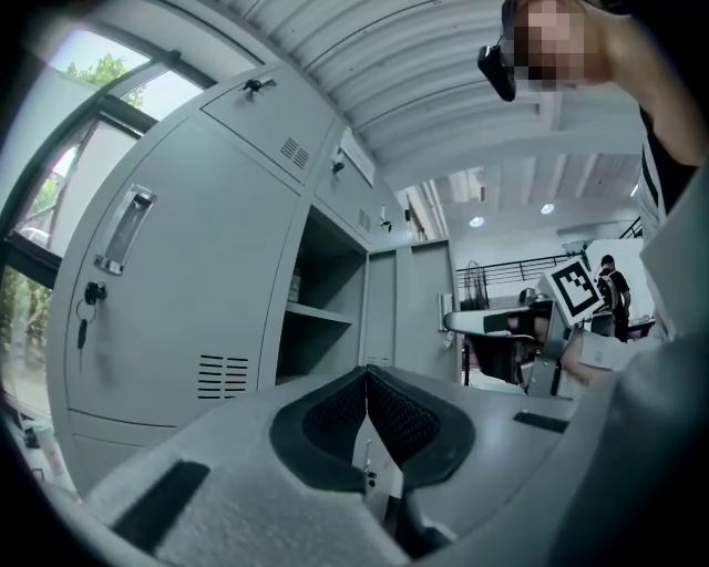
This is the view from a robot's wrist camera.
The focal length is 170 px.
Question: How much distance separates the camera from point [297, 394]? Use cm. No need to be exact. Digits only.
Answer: 7

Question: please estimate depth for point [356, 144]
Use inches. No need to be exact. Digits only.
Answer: 22

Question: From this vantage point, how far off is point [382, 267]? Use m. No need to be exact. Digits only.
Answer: 0.50

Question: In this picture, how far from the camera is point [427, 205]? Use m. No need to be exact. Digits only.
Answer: 4.56

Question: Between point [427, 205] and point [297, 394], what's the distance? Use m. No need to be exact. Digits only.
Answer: 5.51

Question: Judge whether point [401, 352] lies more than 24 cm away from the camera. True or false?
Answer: True.

